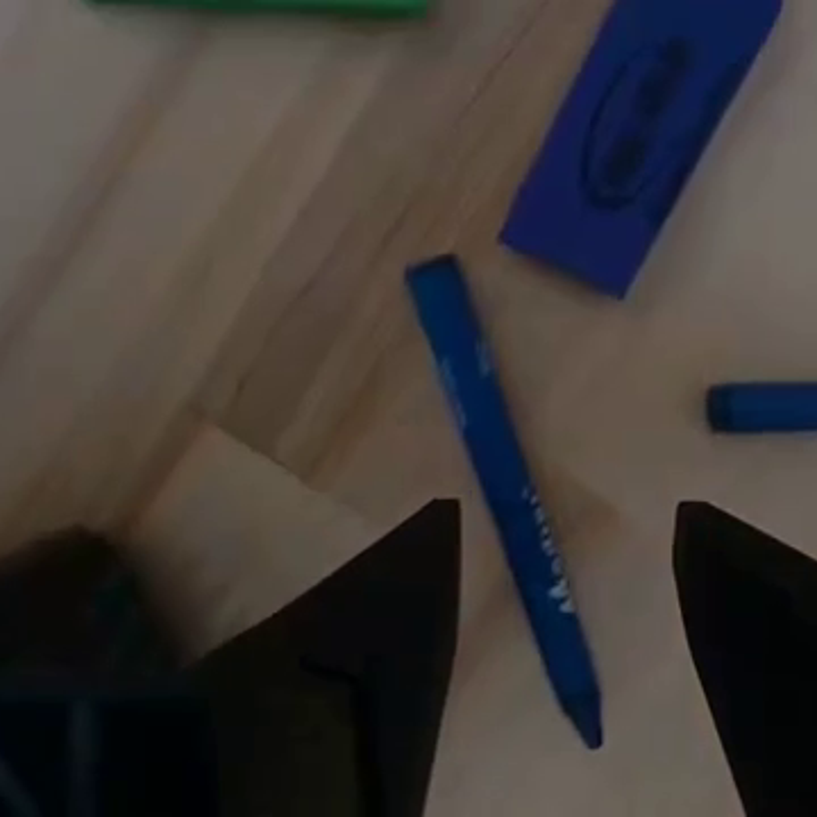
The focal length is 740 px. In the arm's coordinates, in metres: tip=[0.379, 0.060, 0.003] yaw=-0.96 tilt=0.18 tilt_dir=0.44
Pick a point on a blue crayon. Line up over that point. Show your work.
Blue crayon: pixel (507, 491)
Going straight down, the gripper lands at: (570, 514)
Error right in the picture: about -0.011 m
Error up in the picture: about 0.005 m
Picture right, in the arm's axes = (cos(yaw), sin(yaw)) = (cos(-0.96), sin(-0.96)) = (0.574, -0.819)
Picture up, in the arm's axes = (-sin(yaw), cos(yaw)) = (0.819, 0.574)
Move = error right * picture right + error up * picture up = -0.011 * (0.574, -0.819) + 0.005 * (0.819, 0.574) = (-0.002, 0.012) m
Goal = tip + move = (0.379, 0.060) + (-0.002, 0.012) = (0.377, 0.072) m
Length of the move = sqrt((-0.002)^2 + 0.012^2) = 0.012 m
Lined up already (within 0.02 m)? 0.012 < 0.02, so yes
